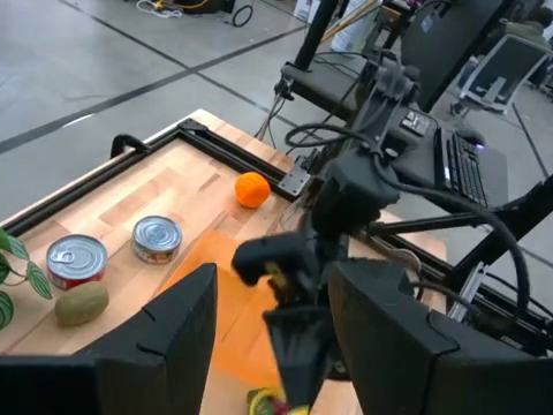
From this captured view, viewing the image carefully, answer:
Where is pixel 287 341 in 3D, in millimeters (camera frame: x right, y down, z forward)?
(8, 106, 296)

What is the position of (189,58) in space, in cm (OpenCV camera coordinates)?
(-80.3, -136.9, 336.3)

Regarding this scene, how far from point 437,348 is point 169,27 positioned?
4.238 m

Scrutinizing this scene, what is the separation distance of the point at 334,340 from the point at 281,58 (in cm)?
433.6

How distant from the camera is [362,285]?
0.297 feet

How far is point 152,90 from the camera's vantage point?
271.6 cm

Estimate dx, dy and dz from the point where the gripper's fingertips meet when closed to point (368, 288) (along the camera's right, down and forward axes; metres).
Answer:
(0.021, -0.001, -0.022)

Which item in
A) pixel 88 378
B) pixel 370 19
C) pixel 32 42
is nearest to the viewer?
pixel 88 378

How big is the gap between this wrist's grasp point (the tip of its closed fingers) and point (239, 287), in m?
0.558

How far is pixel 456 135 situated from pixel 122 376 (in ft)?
5.065

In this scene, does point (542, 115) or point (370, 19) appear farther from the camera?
point (542, 115)

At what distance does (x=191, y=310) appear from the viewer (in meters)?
0.072

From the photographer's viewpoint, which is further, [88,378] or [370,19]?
[370,19]

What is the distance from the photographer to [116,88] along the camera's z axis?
254.3 cm

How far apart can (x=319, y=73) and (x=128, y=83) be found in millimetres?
1955

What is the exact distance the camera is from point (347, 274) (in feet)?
0.320

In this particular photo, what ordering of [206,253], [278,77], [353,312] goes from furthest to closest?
[278,77] → [206,253] → [353,312]

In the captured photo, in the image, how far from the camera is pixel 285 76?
1158mm

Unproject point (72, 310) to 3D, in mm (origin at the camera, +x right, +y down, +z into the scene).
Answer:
(-272, 137, 470)

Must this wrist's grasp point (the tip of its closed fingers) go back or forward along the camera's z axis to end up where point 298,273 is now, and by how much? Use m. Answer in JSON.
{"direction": "forward", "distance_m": 0.176}

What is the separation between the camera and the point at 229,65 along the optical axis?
3.564m

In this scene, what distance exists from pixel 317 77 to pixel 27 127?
1671 mm

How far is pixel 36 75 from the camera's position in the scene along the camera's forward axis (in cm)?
229.7

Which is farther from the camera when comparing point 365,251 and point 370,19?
point 370,19

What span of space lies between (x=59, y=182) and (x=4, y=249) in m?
1.488

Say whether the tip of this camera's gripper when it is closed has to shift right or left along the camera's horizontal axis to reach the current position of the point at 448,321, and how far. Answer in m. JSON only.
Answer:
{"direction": "right", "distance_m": 0.032}

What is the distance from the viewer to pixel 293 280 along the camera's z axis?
0.950ft
